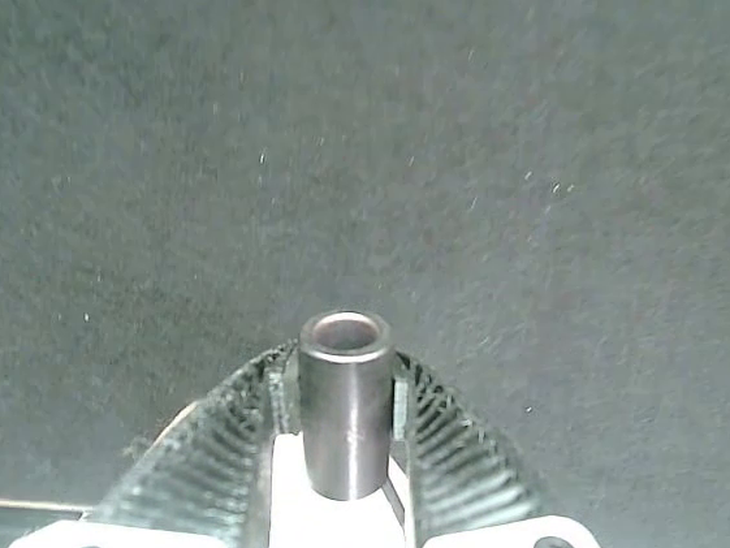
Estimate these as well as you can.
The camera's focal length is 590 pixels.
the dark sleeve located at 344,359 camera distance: 11.5cm
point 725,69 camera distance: 21.3cm
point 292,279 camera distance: 22.9cm
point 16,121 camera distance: 20.8cm
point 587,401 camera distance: 25.1cm
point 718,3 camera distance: 20.6cm
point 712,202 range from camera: 22.7cm
